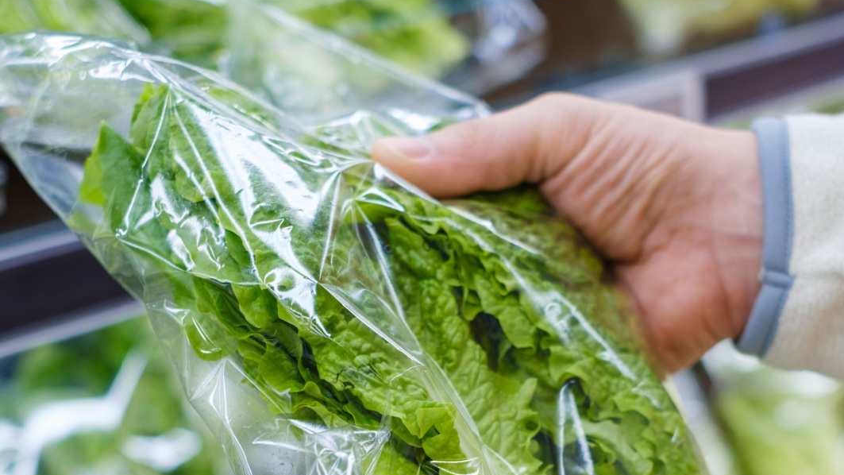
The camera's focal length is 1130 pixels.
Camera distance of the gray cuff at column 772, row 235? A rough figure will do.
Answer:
0.40 metres.
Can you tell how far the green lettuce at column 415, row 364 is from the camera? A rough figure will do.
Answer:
0.32 metres.
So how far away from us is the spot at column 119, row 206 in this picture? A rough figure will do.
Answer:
0.33 metres.
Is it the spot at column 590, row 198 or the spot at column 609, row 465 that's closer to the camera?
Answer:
The spot at column 609, row 465.
